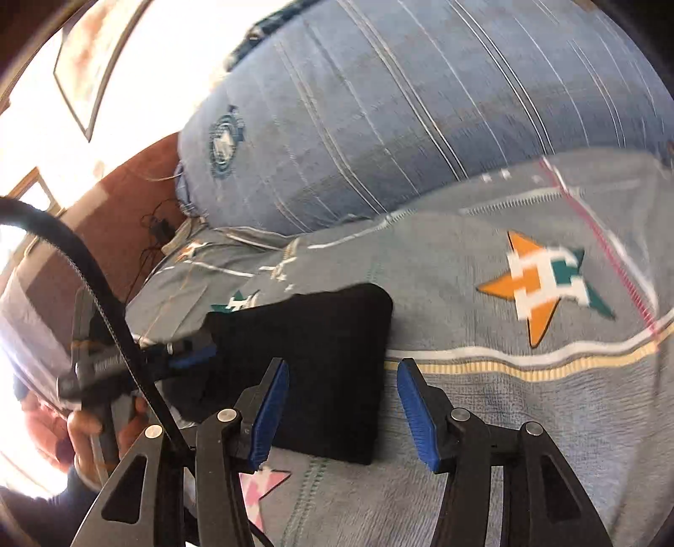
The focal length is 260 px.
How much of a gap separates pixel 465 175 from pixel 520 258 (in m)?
0.221

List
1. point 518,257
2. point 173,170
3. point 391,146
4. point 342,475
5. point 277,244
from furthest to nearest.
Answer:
point 173,170 → point 277,244 → point 391,146 → point 518,257 → point 342,475

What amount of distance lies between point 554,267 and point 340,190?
1.181 feet

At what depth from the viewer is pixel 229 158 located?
47.7 centimetres

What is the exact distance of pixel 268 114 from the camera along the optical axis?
39.4 centimetres

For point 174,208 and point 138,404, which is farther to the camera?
point 174,208

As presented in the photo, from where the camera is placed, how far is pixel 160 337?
1.305ft

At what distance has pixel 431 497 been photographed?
111 mm

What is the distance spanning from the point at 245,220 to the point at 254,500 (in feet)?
1.735

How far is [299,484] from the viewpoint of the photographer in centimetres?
15.9

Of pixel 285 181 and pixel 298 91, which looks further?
pixel 285 181

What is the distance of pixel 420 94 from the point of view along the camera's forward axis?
286 millimetres

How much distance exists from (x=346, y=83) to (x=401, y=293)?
1.161 ft

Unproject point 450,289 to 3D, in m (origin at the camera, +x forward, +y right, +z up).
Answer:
(0.203, 0.093, 0.006)

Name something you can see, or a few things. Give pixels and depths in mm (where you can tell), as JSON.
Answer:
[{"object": "brown headboard", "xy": [118, 198]}, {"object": "large blue striped pillow", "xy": [421, 105], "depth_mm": 295}, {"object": "grey star-patterned bedspread", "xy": [506, 421], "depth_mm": 113}, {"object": "black pants", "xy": [320, 362]}]

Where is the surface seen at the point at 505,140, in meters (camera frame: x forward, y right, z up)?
(0.270, 0.244, 0.228)

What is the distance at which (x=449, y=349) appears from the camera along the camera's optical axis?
6.48 inches

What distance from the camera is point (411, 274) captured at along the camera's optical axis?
0.804ft
